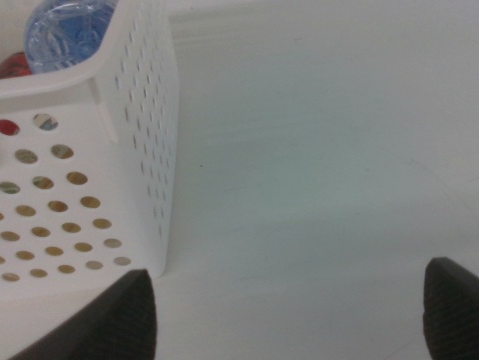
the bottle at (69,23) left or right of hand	Left
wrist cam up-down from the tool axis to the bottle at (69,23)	Up 6.1 cm
